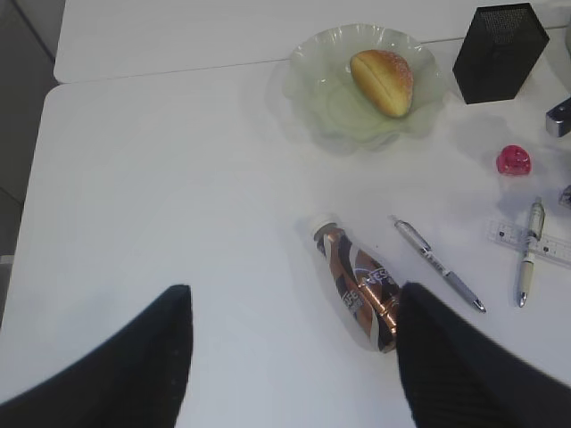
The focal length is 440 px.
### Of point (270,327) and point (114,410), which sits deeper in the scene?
Point (270,327), by depth.

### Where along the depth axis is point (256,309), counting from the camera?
Point (256,309) sits about 50.1 centimetres away.

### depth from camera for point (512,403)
It's 6.7 centimetres away.

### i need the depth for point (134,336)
Roughly 8.9 centimetres.

